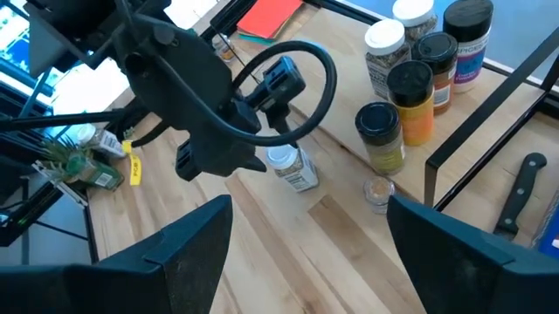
In Hebrew reading order, which of the silver-lidded spice jar at column 416, row 14 or the white-lidded jar at column 290, row 162 would be read first?
The silver-lidded spice jar
If the robot visits the small jar at column 377, row 120 first and then the white-lidded jar at column 290, row 162, which way does it travel between them, left or right?
Left
To slide the green-lidded jar at column 86, row 169 toward the small jar at column 377, row 120, which way should I push it, right or left, from the camera's view?
Right
To drag a selection box from the center of the small jar at column 377, row 120 to the center of the green-lidded jar at column 86, row 169 in top-origin pixel coordinates, would the y displacement be negative or positive?
Positive
Turning the picture 90 degrees anticlockwise into portrait, which half would hold the green-lidded jar at column 86, row 169, the bottom or top?
Bottom
If an editor dragged the two together until they overlapped, respecting occlusion by depth, which of the small jar at column 377, row 120 or the green-lidded jar at column 86, row 169 would stay fully visible?
The small jar
